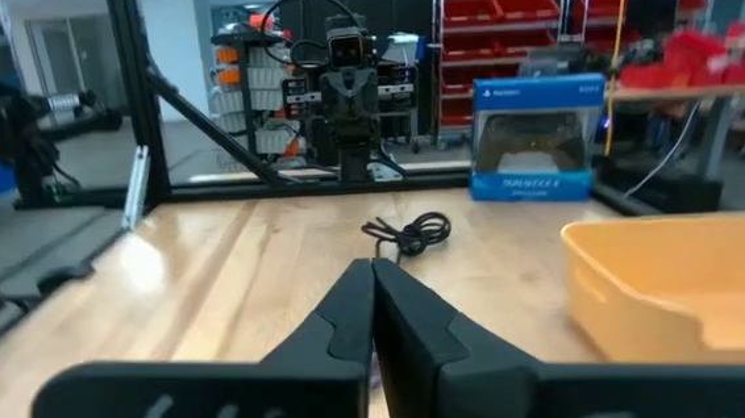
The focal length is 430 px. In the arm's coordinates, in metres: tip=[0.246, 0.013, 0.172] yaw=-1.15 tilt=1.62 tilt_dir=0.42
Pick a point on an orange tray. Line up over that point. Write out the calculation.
Orange tray: pixel (657, 280)
Spot straight below the gripper: below the image
Gap right in the image ≈ 0.287 m
Gap up in the image ≈ 0.257 m
Image right, in the arm's axes = (cos(yaw), sin(yaw)) = (cos(-1.15), sin(-1.15)) = (0.408, -0.913)
Image up, in the arm's axes = (-sin(yaw), cos(yaw)) = (0.913, 0.408)
Move = gap right · image right + gap up · image up = 0.287 · (0.408, -0.913) + 0.257 · (0.913, 0.408) = (0.352, -0.157) m
Target = tip + move = (0.246, 0.013) + (0.352, -0.157) = (0.598, -0.144) m
Distance to move = √(0.352² + (-0.157)²) = 0.385 m
Already lined up (within 0.02 m)? 0.385 ≥ 0.02, so no
